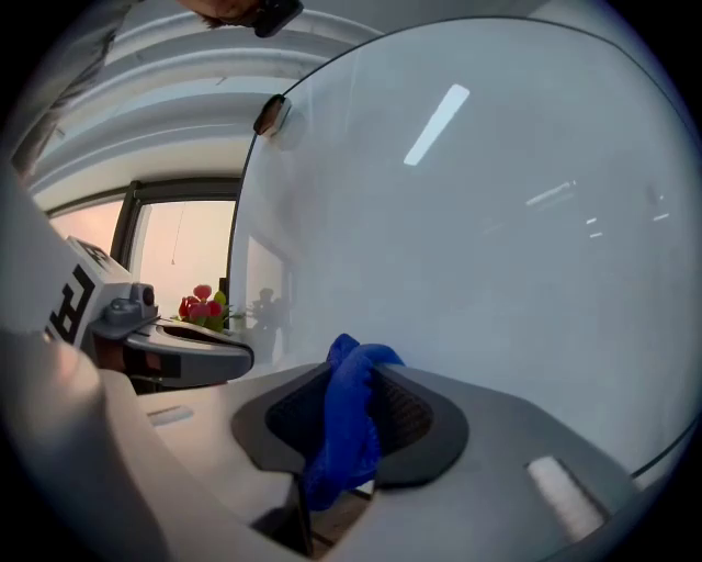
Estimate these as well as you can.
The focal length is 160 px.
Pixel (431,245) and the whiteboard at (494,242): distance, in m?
The distance is about 0.051 meters.
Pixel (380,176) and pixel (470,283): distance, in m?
The distance is about 0.135 meters.
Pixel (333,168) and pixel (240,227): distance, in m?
The distance is about 0.250 meters.
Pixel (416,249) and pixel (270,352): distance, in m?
The distance is about 0.241 meters.
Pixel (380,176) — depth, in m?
Pixel (380,176) sits about 0.156 meters away.
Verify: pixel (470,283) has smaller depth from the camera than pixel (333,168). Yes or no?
Yes
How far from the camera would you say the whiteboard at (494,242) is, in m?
It's 0.105 meters away.
